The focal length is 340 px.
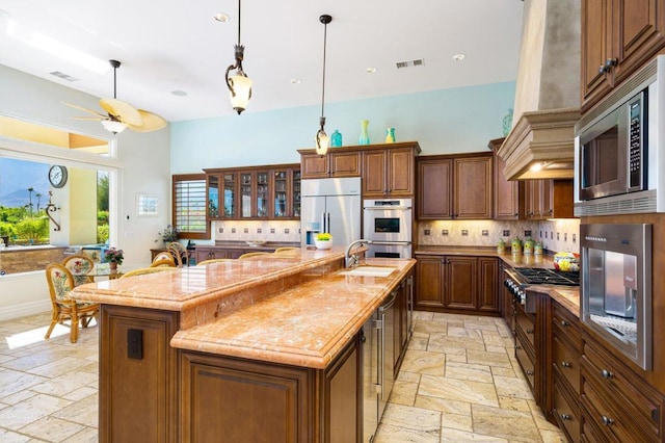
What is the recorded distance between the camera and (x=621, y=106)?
1.27 m

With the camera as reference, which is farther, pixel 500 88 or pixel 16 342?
pixel 500 88

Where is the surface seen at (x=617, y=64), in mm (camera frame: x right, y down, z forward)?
(1116, -612, 1346)

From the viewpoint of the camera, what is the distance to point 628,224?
125cm

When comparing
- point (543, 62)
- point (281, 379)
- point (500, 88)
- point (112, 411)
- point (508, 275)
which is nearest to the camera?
point (281, 379)

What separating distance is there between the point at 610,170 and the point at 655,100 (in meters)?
0.35

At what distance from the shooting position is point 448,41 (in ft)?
13.8

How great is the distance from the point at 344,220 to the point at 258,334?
4.32m

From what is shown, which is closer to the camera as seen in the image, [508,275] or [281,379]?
[281,379]

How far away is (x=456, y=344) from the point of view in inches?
155

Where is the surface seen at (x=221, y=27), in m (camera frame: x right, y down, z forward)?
(-1.26, -2.20, 3.90)

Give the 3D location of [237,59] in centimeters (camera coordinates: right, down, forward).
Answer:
(-72, -123, 262)

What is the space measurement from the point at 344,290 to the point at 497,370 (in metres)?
2.01

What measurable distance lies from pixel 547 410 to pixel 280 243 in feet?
16.8

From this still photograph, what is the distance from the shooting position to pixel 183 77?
5.26 metres

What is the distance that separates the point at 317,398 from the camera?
122 cm

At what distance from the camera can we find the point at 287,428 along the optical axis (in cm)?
124

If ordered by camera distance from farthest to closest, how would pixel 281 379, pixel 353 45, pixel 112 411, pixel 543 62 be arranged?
pixel 353 45 → pixel 543 62 → pixel 112 411 → pixel 281 379

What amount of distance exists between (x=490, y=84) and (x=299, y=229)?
412cm

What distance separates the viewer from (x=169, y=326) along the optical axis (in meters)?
1.47

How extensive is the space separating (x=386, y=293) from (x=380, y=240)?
10.5 feet

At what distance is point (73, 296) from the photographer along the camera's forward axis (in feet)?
5.18

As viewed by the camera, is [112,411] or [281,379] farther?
[112,411]
